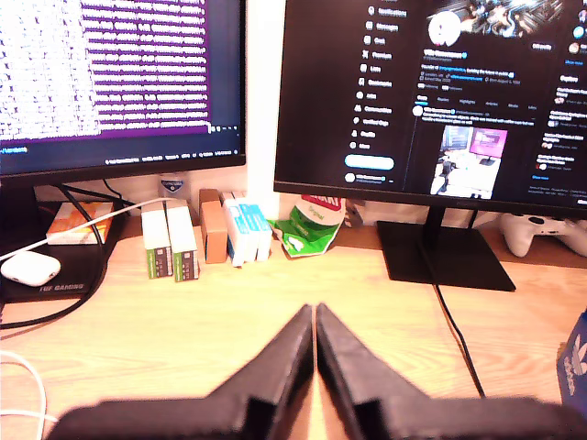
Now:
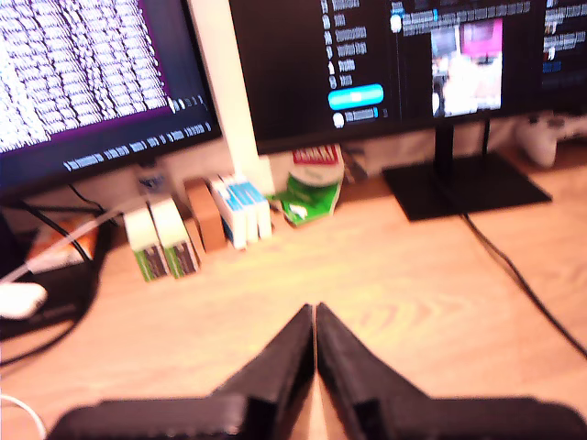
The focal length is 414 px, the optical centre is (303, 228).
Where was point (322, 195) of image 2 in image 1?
[319, 234]
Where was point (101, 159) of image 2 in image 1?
[137, 160]
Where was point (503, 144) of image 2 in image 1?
[487, 225]
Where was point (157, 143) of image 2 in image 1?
[188, 156]
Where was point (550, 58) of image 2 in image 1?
[542, 168]
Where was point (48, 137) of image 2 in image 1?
[95, 133]
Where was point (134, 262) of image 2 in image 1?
[142, 256]
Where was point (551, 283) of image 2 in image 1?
[492, 365]
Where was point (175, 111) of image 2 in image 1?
[210, 131]
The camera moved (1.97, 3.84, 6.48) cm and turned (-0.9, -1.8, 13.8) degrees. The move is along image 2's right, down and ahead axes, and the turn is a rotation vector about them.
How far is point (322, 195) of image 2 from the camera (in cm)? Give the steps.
Same point in image 1: (319, 234)
Lens distortion: small
Corrected for the turn = (319, 234) rotated by (0.9, 1.8, -13.8) degrees = (332, 222)
Parallax in y = 222 - 195 = 27 px
Pixels from centre = 222 - 228 = -6 px
Depth = (focal length * move down - pixels from centre * move ahead) / parallax = (414 * 3.84 - (-6) * 6.48) / 27 = (1589.76 - (-38.88)) / 27 = 1628.64 / 27 = 60.3 cm
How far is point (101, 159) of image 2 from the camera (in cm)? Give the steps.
Same point in image 1: (137, 160)
Lens distortion: small
Corrected for the turn = (137, 160) rotated by (0.9, 1.8, -13.8) degrees = (139, 194)
Parallax in x = 139 - 101 = 38 px
Pixels from centre = 139 - 303 = -164 px
Depth = (focal length * move right - pixels from centre * move ahead) / parallax = (414 * 1.97 - (-164) * 6.48) / 38 = (815.58 - (-1062.72)) / 38 = 1878.3 / 38 = 49.4 cm
